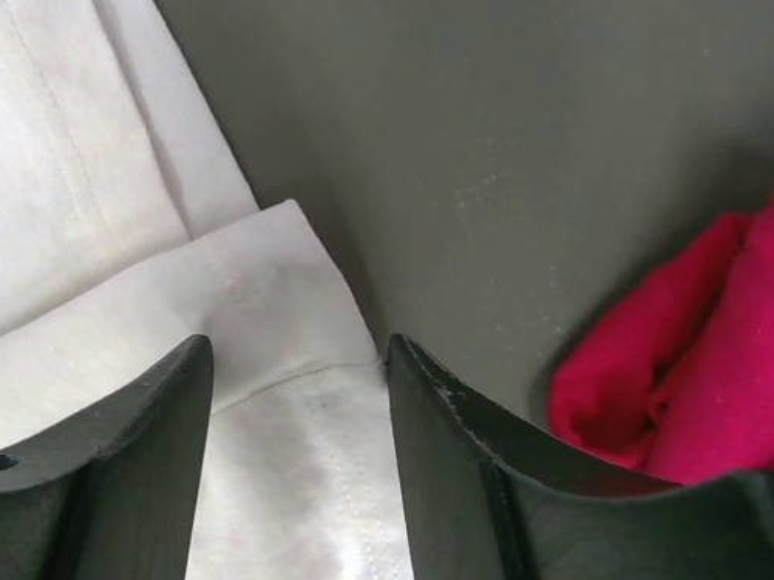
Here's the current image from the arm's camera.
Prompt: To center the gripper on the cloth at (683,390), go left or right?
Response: Right

